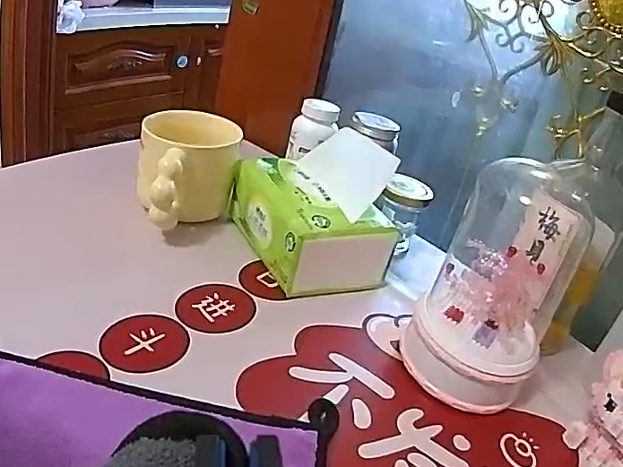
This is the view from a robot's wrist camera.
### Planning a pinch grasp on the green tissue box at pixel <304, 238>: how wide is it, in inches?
3.2 inches

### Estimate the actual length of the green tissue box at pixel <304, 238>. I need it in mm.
154 millimeters

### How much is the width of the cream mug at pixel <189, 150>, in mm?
86 millimeters

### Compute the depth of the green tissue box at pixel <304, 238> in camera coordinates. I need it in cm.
40.8 centimeters

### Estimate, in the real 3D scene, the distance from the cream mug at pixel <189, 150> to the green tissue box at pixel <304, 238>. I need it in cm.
12.7 centimeters

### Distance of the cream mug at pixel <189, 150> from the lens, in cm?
44.8 centimeters

